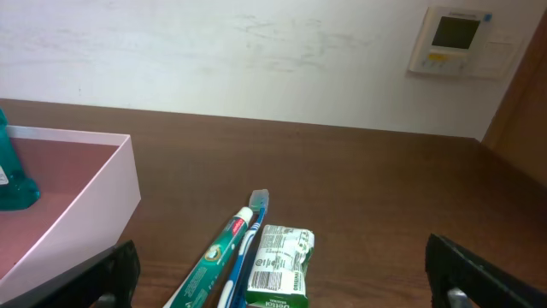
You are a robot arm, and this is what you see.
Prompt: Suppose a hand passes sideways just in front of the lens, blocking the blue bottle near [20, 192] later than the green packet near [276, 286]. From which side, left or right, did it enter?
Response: right

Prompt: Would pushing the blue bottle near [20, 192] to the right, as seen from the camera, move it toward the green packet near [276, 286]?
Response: yes

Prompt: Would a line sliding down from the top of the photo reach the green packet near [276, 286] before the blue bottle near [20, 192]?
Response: no

